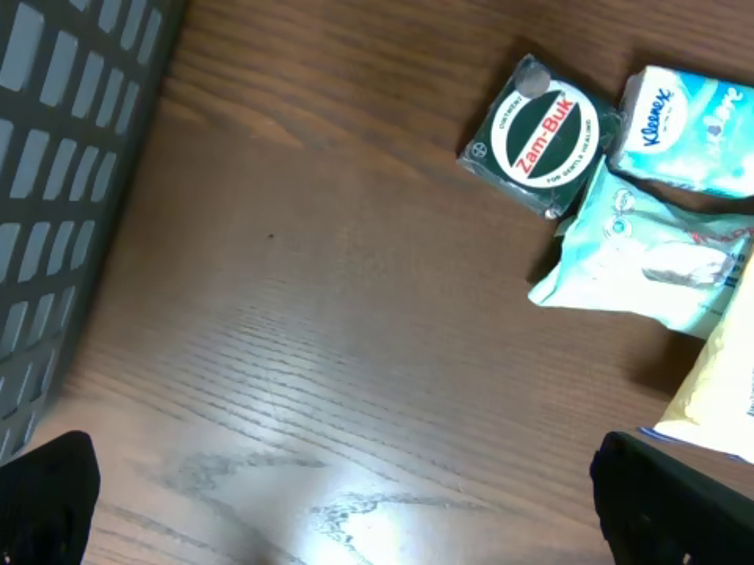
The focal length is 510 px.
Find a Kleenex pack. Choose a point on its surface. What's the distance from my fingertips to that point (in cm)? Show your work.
Where the fingertips would meet: pixel (335, 464), depth ≈ 9.5 cm
Kleenex pack: pixel (701, 127), depth ≈ 25.8 cm
Forward = object depth − fingertip depth = 25.8 − 9.5 = 16.3 cm
Right of the fingertips ≈ 18.5 cm
Down from the fingertips ≈ -11.3 cm
Total distance = √(forward² + right² + down²) = √(16.3² + 18.5² + (-11.3)²) = 27.1 cm
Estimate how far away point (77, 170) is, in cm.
22.2
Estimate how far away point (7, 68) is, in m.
0.16
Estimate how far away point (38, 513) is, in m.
0.08
